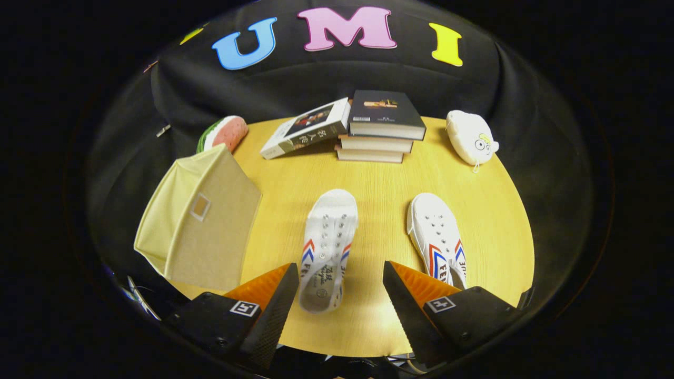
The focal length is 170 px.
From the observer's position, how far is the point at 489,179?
33.8 cm

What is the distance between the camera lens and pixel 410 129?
1.059 ft

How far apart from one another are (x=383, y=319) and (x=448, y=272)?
0.132 m

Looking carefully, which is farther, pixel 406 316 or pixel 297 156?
pixel 297 156

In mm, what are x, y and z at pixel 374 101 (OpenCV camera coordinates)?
(92, -305, 409)

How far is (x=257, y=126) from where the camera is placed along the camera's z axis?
68.4 cm

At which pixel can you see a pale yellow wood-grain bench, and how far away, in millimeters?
(379, 179), 386 millimeters

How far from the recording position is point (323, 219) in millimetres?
280

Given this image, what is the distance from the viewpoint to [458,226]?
0.282 metres

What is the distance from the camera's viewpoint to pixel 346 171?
41.3 cm

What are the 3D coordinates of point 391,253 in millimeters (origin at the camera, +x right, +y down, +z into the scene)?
(86, 114, 274)

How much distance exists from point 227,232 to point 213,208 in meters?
0.061

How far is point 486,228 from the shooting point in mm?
261

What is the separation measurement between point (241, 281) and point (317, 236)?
0.207 metres

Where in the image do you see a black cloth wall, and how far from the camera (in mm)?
(295, 84), 582 mm

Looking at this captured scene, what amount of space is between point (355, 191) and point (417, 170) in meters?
0.168

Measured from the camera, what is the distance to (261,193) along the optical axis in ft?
1.304

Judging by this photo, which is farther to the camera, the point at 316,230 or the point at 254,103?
the point at 254,103

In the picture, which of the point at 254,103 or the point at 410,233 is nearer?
the point at 410,233
